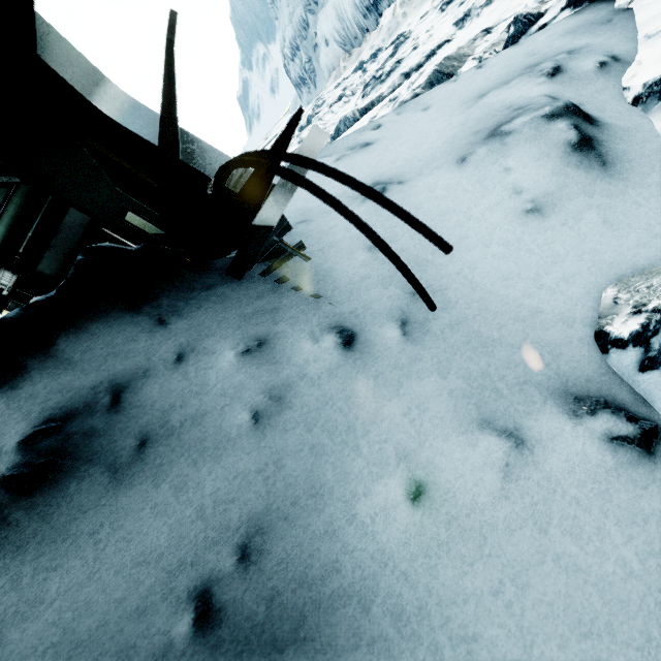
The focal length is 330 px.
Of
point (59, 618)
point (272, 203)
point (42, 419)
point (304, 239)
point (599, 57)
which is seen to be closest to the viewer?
point (272, 203)

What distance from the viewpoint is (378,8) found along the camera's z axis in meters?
13.6

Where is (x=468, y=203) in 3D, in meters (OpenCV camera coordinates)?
(0.65, -0.60, 1.56)

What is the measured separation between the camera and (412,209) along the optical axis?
65.2 inches

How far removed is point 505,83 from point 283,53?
78.7 ft

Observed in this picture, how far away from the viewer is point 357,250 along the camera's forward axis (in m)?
1.58

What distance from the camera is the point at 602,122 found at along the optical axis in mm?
1596

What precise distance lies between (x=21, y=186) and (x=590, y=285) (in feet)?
18.6

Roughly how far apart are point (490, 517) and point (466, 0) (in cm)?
841

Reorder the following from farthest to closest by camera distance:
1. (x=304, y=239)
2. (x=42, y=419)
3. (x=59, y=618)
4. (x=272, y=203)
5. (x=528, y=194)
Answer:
(x=304, y=239) → (x=528, y=194) → (x=42, y=419) → (x=59, y=618) → (x=272, y=203)

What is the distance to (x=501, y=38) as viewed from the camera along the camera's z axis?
3529mm

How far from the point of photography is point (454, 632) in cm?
75

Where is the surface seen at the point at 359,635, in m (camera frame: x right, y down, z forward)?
(0.07, 0.70, 0.76)

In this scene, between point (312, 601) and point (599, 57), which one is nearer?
point (312, 601)

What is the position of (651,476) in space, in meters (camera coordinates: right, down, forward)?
(0.80, 0.37, 0.83)

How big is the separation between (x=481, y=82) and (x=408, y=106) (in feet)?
1.66

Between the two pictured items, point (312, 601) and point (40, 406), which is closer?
point (312, 601)

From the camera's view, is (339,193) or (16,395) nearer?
(16,395)

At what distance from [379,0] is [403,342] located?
18.3 meters

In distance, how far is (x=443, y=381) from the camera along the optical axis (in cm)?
110

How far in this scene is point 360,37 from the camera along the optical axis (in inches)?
580

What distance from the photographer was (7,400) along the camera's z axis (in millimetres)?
1124

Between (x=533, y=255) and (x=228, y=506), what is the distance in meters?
1.43
